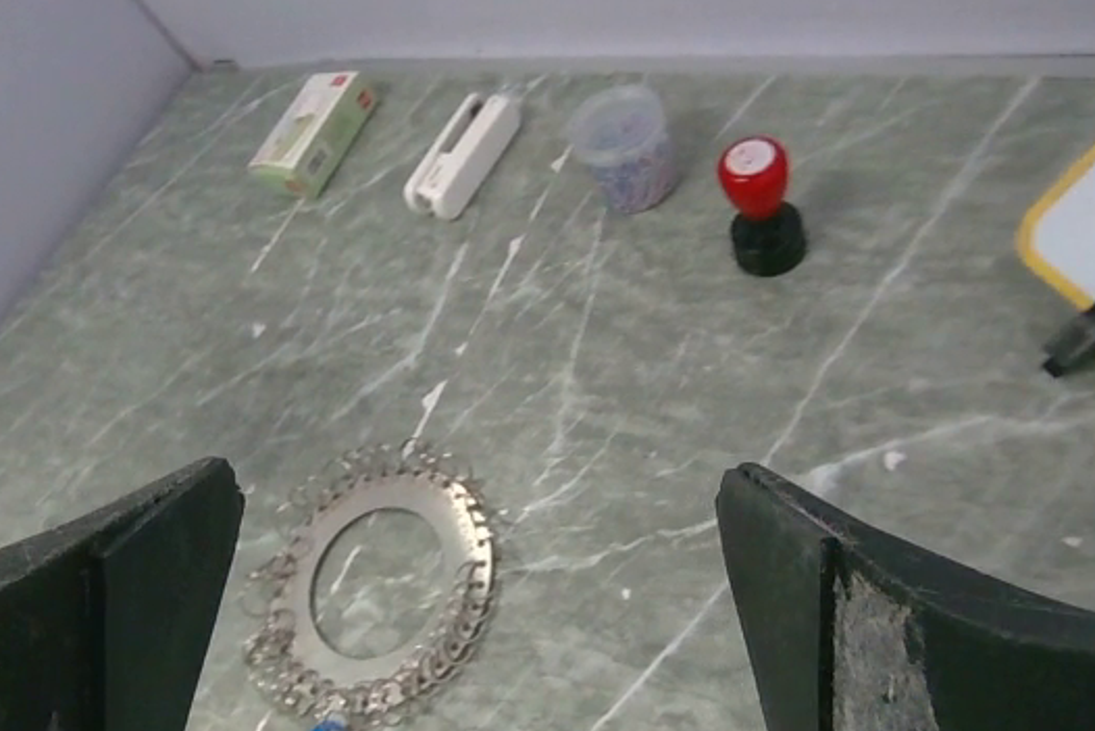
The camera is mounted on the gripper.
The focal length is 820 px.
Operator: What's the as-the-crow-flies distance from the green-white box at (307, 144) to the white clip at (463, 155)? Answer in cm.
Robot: 14.9 centimeters
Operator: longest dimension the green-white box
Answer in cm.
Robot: 11.4 centimeters
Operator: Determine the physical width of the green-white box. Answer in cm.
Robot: 6.0 centimeters
